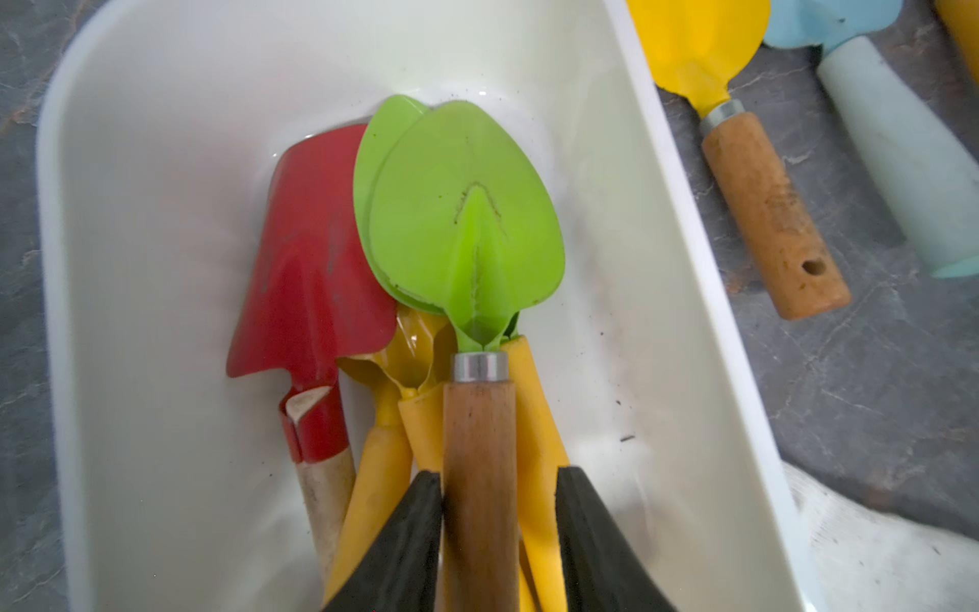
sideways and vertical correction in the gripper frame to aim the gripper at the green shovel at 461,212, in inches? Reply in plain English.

To center the green shovel at 461,212 on the tool axis, the gripper moves 0.4 in left and 2.3 in up.

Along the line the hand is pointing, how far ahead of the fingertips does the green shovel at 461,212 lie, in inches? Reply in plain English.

The approach-axis offset between the TCP and the green shovel at 461,212 is 2.0 in.

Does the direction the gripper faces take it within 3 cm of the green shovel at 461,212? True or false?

False

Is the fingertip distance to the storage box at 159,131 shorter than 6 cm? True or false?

False

